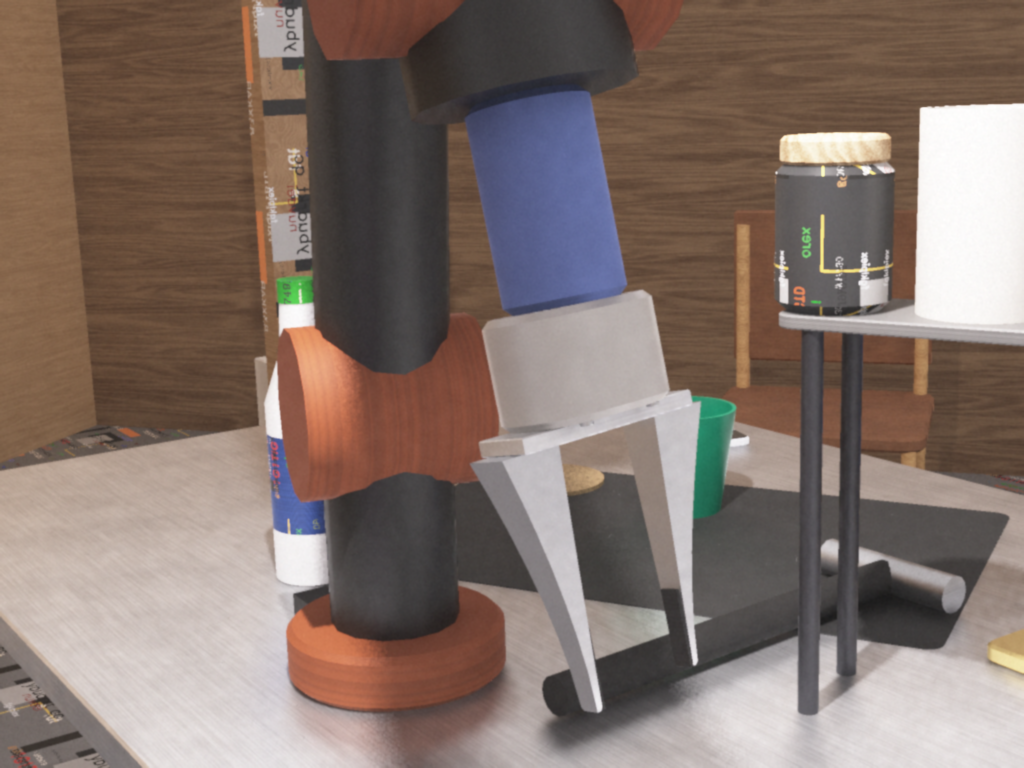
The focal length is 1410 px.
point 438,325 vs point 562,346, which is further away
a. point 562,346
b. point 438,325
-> b
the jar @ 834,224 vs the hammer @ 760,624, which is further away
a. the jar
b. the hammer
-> b
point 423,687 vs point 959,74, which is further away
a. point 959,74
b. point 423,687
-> a
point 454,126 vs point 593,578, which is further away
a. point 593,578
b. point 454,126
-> b
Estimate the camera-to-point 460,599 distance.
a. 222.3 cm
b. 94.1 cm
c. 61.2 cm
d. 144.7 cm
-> b
